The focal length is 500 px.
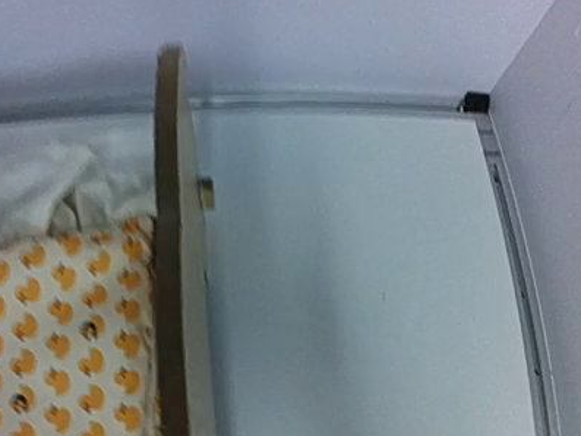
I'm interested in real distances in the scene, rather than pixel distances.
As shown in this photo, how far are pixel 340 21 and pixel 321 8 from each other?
0.025 meters

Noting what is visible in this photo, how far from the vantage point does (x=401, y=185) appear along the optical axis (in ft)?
1.619

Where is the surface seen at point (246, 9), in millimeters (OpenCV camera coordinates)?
(-40, -189, 428)

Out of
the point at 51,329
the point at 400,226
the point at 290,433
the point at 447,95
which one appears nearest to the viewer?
the point at 51,329

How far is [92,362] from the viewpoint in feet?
0.916

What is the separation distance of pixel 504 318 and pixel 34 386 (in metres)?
0.403

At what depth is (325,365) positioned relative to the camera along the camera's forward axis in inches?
16.20

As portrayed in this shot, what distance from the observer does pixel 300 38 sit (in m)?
0.471

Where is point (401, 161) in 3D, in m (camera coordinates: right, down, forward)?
(0.113, -0.058, 0.506)

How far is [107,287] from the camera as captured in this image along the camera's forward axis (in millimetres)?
300

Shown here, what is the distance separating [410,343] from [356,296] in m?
0.064

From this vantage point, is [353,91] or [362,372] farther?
[353,91]

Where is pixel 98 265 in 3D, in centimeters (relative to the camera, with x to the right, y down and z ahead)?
(-12.1, 2.9, 30.2)

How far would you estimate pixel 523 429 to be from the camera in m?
0.403

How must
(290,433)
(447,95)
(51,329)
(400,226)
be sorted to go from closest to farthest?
(51,329), (290,433), (400,226), (447,95)

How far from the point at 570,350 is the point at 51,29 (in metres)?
0.572

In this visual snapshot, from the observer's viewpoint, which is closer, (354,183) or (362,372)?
(362,372)

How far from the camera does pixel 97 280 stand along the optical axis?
0.299 meters

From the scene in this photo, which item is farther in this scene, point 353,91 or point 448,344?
point 353,91

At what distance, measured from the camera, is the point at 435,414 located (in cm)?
40.2

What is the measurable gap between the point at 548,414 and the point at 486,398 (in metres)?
0.073

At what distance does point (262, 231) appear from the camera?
0.457 meters

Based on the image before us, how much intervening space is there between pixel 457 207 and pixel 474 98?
155mm
